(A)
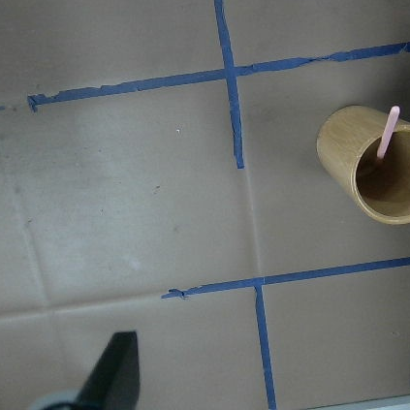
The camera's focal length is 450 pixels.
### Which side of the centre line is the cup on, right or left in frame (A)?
Right.

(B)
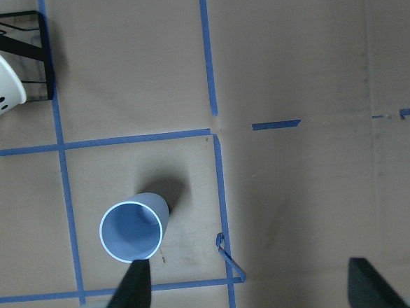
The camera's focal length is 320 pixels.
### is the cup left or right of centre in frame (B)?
Left.

